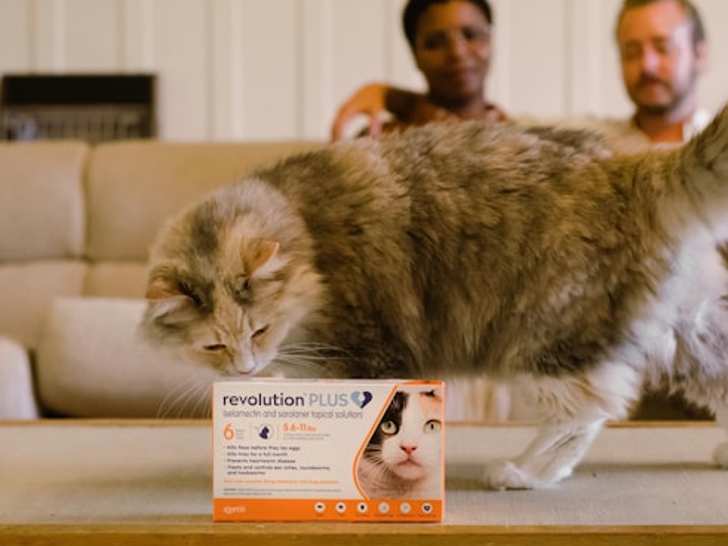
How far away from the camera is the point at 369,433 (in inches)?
40.0

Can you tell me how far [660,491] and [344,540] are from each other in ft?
1.10

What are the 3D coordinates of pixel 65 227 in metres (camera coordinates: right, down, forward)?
(-0.67, -0.10, 2.87)

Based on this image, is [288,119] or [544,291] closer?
[544,291]

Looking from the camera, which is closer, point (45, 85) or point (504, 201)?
point (504, 201)

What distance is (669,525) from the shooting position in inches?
38.1

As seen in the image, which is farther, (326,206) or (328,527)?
(326,206)

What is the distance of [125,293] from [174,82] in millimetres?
1581

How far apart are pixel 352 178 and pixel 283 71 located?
3050mm

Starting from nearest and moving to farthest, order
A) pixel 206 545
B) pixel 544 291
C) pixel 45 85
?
1. pixel 206 545
2. pixel 544 291
3. pixel 45 85

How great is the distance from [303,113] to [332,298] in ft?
10.2

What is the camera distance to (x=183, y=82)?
4213mm

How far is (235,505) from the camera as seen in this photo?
1.01 metres

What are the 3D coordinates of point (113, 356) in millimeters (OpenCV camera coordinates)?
(-444, 149, 2255)

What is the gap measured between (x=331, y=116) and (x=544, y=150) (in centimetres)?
304

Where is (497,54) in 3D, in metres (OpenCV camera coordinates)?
(0.43, -0.71, 4.18)

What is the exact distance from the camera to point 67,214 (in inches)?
113

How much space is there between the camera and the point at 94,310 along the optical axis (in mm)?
2314

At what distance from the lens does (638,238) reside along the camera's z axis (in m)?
1.13

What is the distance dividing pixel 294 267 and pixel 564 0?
10.5ft

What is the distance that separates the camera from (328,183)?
123 centimetres

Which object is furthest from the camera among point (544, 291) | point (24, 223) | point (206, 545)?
point (24, 223)

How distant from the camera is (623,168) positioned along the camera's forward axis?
117cm
